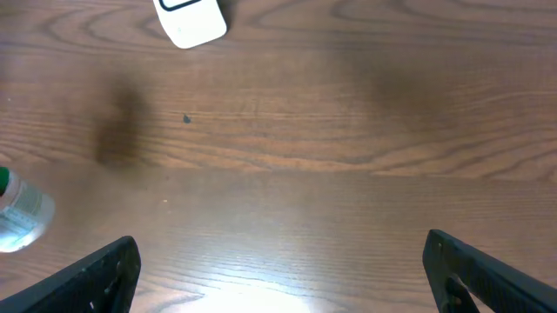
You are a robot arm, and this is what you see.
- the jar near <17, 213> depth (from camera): 10.6 in
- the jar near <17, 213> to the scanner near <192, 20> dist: 12.6 in
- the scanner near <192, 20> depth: 16.3 in
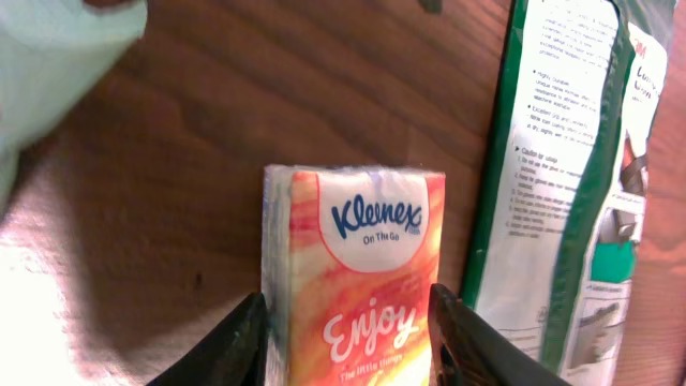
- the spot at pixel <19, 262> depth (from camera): 3.1 in
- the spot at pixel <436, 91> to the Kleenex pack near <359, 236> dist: 3.0 in
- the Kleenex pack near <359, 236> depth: 3.4 in
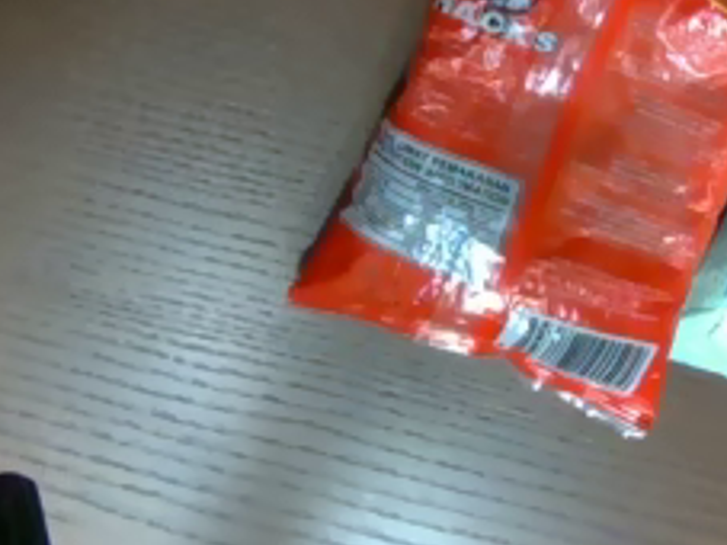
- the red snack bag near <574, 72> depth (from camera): 10.1 in
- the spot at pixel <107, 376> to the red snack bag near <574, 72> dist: 6.5 in
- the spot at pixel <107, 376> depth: 12.8 in
